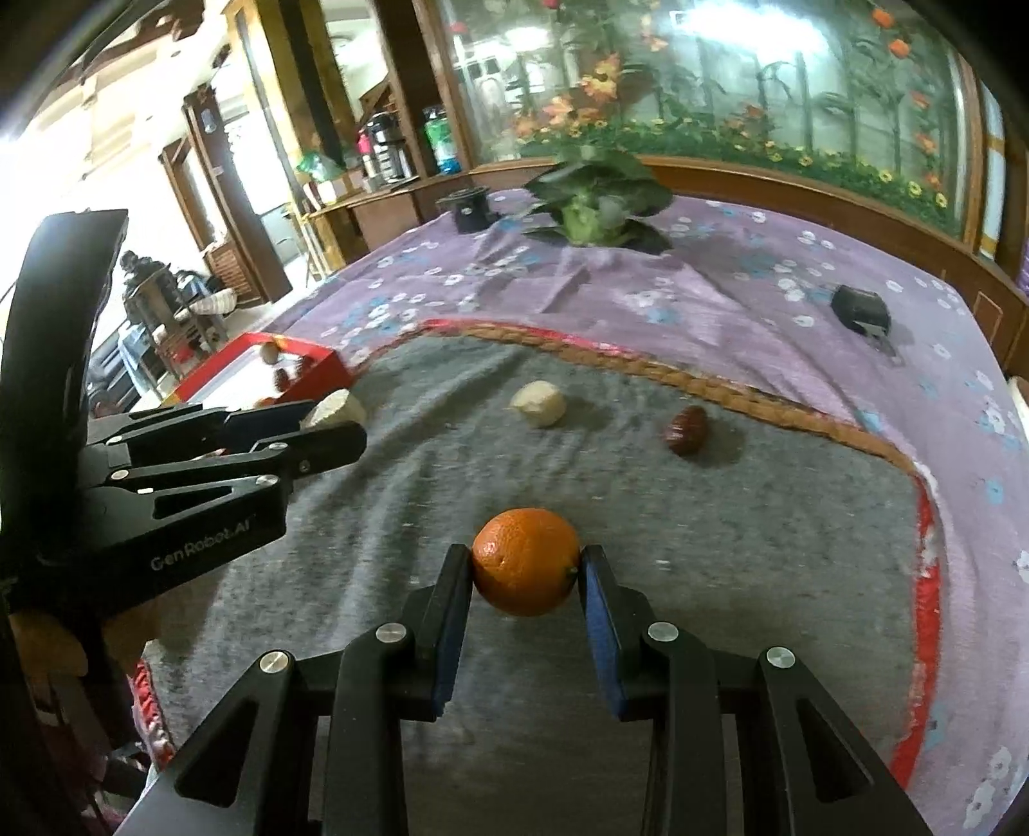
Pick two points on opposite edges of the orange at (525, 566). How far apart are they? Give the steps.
Actual span: about 3.1 cm
Endpoints: (525, 508), (525, 615)
Span in pixels = 615 - 508 = 107 px
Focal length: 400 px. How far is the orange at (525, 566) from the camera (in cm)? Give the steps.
Depth = focal length * actual span / span in pixels = 400 * 3.1 / 107 = 11.6 cm
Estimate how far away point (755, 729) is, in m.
0.05
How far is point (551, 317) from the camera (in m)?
0.28
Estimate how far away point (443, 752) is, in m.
0.12
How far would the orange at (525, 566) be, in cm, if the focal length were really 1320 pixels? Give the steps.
Depth = focal length * actual span / span in pixels = 1320 * 3.1 / 107 = 38.2 cm
